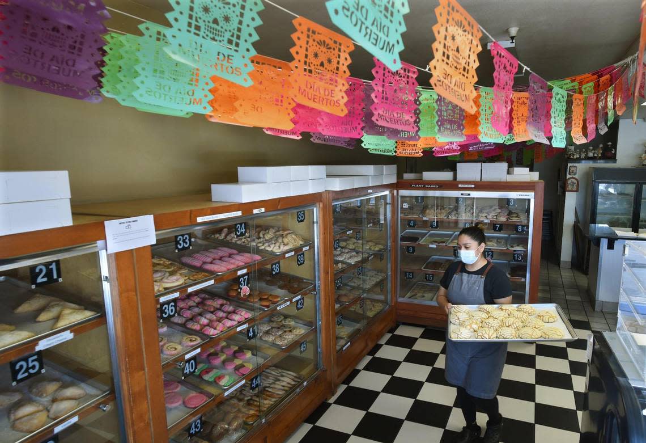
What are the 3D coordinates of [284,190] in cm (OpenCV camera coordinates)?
(-28, -22, 285)

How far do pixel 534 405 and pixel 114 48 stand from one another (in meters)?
3.97

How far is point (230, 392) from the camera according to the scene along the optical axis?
260cm

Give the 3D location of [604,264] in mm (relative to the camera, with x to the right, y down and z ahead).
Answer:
(4072, 614, 5750)

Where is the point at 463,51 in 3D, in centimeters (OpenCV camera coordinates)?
(63, -76, 179)

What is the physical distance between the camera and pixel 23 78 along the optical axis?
1300 millimetres

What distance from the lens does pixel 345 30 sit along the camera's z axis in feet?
3.87

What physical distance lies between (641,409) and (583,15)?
122 inches

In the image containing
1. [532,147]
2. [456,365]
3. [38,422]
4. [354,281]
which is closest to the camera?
[38,422]

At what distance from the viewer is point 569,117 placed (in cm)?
457

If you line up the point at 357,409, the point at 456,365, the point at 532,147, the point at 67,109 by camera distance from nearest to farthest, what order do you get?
the point at 67,109 < the point at 456,365 < the point at 357,409 < the point at 532,147

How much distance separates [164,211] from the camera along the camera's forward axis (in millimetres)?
2008

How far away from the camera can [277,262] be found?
3.21 metres

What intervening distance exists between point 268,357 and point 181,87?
2282 millimetres

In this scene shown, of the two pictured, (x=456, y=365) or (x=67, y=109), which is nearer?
(x=67, y=109)

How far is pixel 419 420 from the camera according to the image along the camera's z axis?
3299mm

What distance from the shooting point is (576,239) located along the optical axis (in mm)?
8125

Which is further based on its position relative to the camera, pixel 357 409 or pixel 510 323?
pixel 357 409

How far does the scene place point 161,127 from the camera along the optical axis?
2.96m

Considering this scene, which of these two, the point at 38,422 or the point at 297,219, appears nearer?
the point at 38,422

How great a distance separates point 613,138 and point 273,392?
10.2m

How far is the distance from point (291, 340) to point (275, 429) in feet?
2.17

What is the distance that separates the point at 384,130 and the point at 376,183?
1.01 meters
